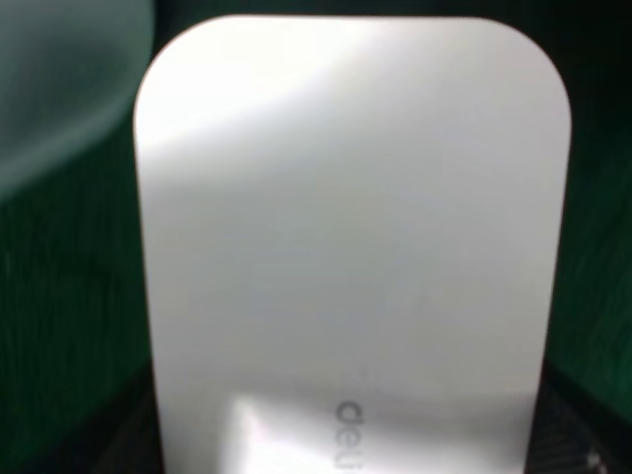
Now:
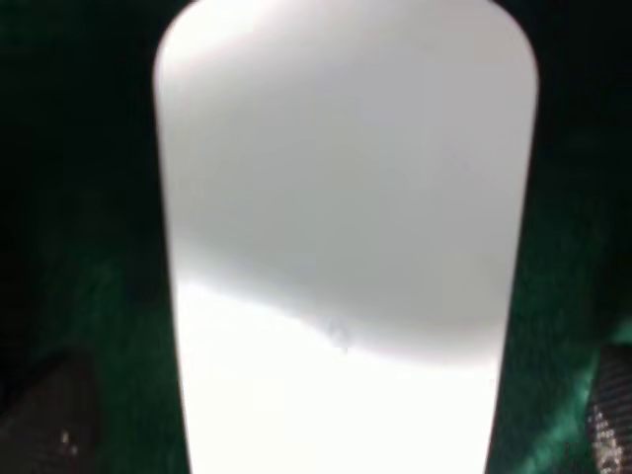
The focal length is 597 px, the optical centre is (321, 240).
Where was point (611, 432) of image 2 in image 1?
on the gripper
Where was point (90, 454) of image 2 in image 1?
on the gripper
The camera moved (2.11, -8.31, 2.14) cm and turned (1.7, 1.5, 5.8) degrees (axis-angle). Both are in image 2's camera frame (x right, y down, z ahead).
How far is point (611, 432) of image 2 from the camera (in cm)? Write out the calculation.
In image 1: it moves with the camera, so can't triangulate
Depth ~ 9.2 cm
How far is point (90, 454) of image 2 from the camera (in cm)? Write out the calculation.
In image 1: it moves with the camera, so can't triangulate
Depth ~ 8.9 cm
